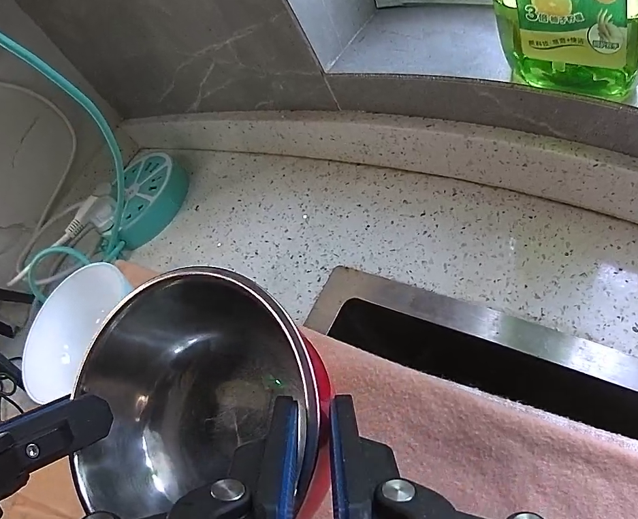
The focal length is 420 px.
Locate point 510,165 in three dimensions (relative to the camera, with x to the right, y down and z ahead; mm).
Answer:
(129, -66, 261)

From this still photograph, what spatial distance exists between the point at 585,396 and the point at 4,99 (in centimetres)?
61.4

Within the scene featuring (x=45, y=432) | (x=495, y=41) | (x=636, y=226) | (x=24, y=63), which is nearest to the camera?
(x=45, y=432)

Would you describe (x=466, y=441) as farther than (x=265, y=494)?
Yes

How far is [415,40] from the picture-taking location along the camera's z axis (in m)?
0.281

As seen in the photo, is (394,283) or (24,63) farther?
(24,63)

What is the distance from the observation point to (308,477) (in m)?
0.107

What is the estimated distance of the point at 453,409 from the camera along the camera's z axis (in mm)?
187

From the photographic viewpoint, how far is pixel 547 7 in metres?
0.160

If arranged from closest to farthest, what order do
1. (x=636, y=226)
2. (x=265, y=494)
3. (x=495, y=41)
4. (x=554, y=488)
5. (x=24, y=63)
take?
(x=265, y=494) → (x=554, y=488) → (x=636, y=226) → (x=495, y=41) → (x=24, y=63)

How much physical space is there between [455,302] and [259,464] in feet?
0.635

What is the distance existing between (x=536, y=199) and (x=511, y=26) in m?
0.129

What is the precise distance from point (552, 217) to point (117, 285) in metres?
0.296

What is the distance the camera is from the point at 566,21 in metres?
0.160

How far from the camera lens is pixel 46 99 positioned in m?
0.413

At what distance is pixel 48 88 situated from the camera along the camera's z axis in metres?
0.416

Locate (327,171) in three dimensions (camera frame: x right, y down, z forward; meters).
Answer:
(0.008, -0.077, 0.362)

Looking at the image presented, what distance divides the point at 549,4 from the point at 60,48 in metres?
0.522

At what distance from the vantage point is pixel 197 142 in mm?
452

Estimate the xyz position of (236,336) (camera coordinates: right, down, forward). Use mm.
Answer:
(-33, 30, 163)

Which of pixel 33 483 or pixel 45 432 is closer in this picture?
pixel 45 432

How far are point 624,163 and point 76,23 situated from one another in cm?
50.9

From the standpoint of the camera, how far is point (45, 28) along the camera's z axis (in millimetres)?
378
